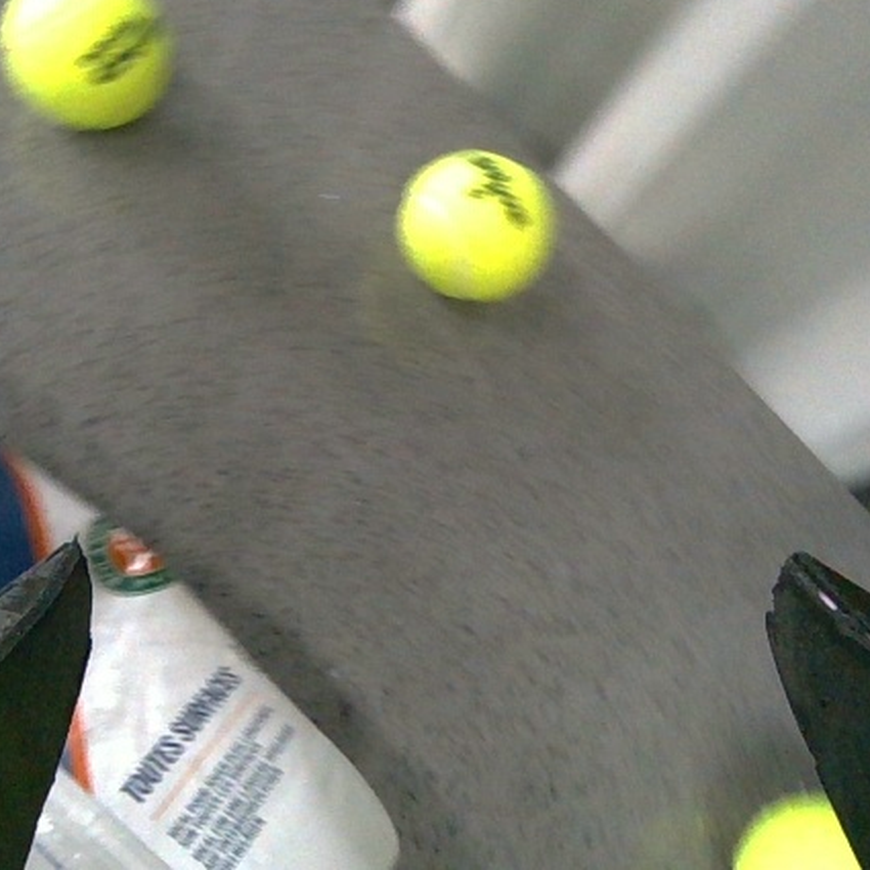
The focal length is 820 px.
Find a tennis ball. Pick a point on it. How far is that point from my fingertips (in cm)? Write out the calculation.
Where the fingertips would meet: pixel (415, 571), depth ≈ 10.0 cm
Tennis ball: pixel (84, 46), depth ≈ 33.2 cm
Forward = object depth − fingertip depth = 33.2 − 10.0 = 23.2 cm
Right of the fingertips ≈ -11.7 cm
Down from the fingertips ≈ -16.3 cm
Straight-line distance = √(forward² + right² + down²) = √(23.2² + (-11.7)² + (-16.3)²) = 30.7 cm
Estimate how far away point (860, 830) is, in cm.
8.6
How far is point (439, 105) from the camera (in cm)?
47.6
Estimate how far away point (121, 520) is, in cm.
30.1
